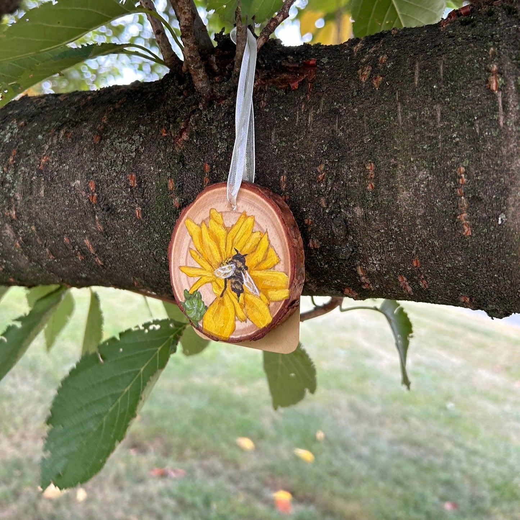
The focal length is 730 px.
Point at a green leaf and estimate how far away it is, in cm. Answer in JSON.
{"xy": [103, 401], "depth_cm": 38.2}
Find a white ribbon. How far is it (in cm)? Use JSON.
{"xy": [243, 122], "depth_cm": 29.5}
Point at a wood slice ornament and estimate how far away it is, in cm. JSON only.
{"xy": [238, 266], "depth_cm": 30.6}
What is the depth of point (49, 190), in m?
0.350
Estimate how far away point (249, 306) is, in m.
0.304
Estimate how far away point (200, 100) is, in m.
0.317
